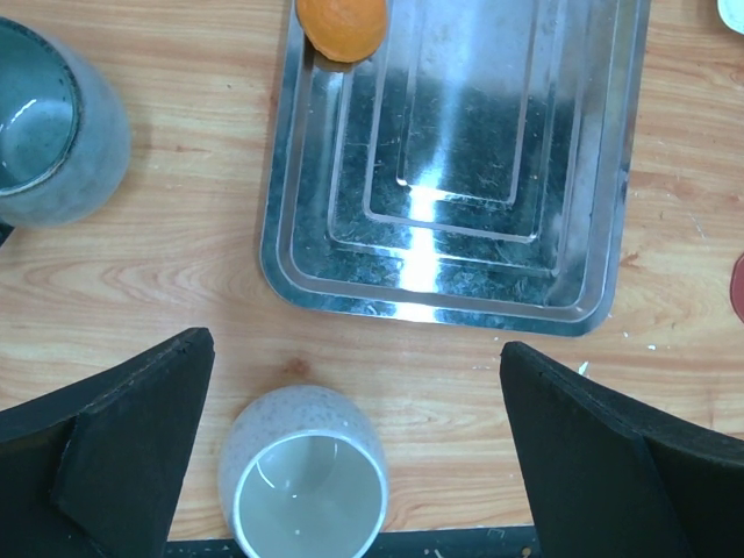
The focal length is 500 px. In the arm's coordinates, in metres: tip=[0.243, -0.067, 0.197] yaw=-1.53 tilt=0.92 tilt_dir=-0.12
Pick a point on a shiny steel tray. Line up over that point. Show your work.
Shiny steel tray: pixel (449, 173)
Spot straight below the gripper: (299, 318)
Gap right in the image ≈ 0.101 m
Gap up in the image ≈ 0.102 m
Image right, in the arm's axes = (cos(yaw), sin(yaw)) = (cos(-1.53), sin(-1.53)) = (0.041, -0.999)
Image up, in the arm's axes = (-sin(yaw), cos(yaw)) = (0.999, 0.041)
Move = gap right × image right + gap up × image up = 0.101 × (0.041, -0.999) + 0.102 × (0.999, 0.041) = (0.106, -0.097) m
Target = tip + move = (0.243, -0.067) + (0.106, -0.097) = (0.349, -0.164) m
Distance to move = √(0.106² + (-0.097)²) = 0.144 m
Lined up to begin with (within 0.02 m)? 0.144 ≥ 0.02, so no
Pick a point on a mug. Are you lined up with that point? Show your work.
Mug: pixel (1, 113)
Spot straight below the gripper: (299, 318)
Gap right in the image ≈ -0.174 m
Gap up in the image ≈ 0.116 m
Image right, in the arm's axes = (cos(yaw), sin(yaw)) = (cos(-1.53), sin(-1.53)) = (0.041, -0.999)
Image up, in the arm's axes = (-sin(yaw), cos(yaw)) = (0.999, 0.041)
Move = gap right × image right + gap up × image up = -0.174 × (0.041, -0.999) + 0.116 × (0.999, 0.041) = (0.109, 0.179) m
Target = tip + move = (0.243, -0.067) + (0.109, 0.179) = (0.352, 0.112) m
Distance to move = √(0.109² + 0.179²) = 0.210 m
Lined up (within 0.02 m)? 0.210 ≥ 0.02, so no
